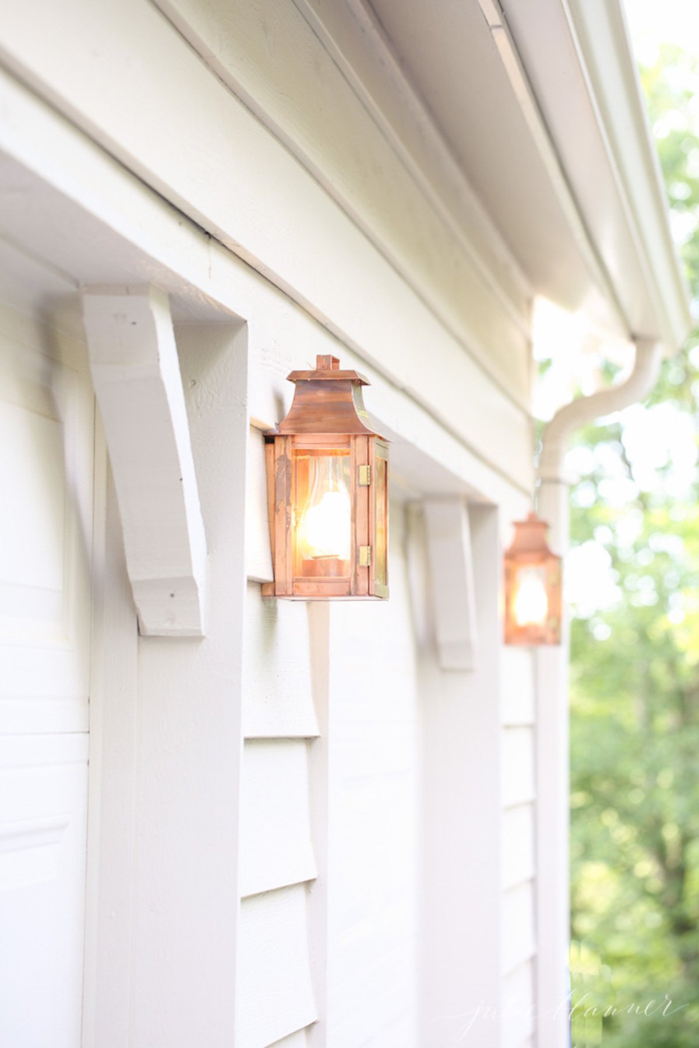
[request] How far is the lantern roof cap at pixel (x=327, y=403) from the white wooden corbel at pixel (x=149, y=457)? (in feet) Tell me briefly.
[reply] About 1.1 ft apart.
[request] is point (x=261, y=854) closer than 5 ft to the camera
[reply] No
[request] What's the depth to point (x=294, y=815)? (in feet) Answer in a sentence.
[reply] It's roughly 9.0 ft from the lens.
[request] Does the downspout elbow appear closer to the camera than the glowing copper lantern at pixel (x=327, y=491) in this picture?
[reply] No
